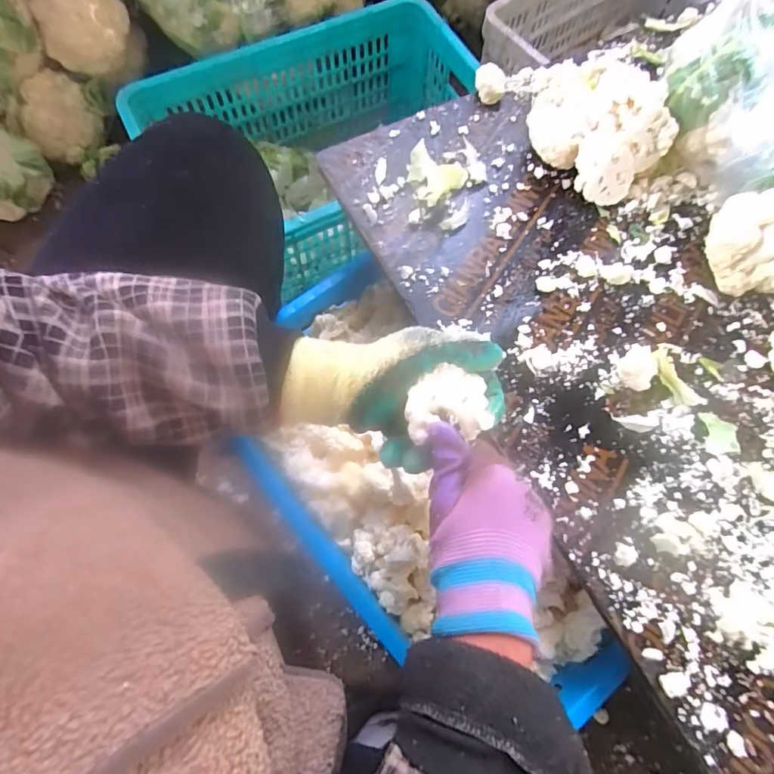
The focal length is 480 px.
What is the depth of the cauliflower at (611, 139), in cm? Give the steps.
Endpoints: (548, 72), (654, 167)
True span: about 15.2 cm
Apparent span = sqrt((654 - 548)^2 + (167 - 72)^2) = 142 px
Depth = focal length * true span / apparent span = 480 * 15.2 / 142 = 51.4 cm
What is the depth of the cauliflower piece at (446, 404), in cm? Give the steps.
Endpoints: (404, 417), (494, 417)
True span: about 6.7 cm
Apparent span = 494 - 404 = 90 px
Depth = focal length * true span / apparent span = 480 * 6.7 / 90 = 35.7 cm
